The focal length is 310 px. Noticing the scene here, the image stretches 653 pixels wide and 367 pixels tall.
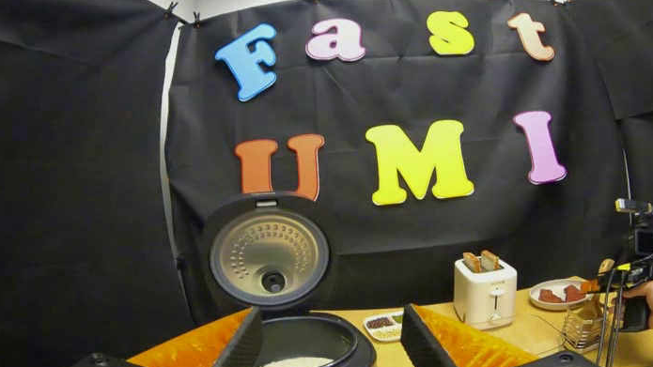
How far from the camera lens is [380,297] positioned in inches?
36.62

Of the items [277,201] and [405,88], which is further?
[405,88]

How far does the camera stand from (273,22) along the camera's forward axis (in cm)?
110.3

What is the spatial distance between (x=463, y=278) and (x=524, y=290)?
12.60 inches

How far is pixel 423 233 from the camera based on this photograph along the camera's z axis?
0.941m

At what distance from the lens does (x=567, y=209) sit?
0.851m

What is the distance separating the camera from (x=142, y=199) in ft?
3.056

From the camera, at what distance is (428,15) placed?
1.013m

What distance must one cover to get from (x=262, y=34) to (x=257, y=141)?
53.8cm

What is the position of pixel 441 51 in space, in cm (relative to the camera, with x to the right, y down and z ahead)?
(43.9, -58.7, 100.2)

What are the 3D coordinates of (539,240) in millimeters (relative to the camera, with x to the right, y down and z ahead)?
(761, 237, 862)

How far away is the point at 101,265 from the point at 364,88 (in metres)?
1.156

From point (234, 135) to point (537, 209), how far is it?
45.65 inches

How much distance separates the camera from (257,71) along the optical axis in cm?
109.4

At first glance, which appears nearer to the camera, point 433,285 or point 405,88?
point 433,285

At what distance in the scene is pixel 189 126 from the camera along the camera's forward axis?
1084 millimetres

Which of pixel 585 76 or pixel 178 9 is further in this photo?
pixel 178 9

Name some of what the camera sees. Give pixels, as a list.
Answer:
- chopstick holder (580, 327)
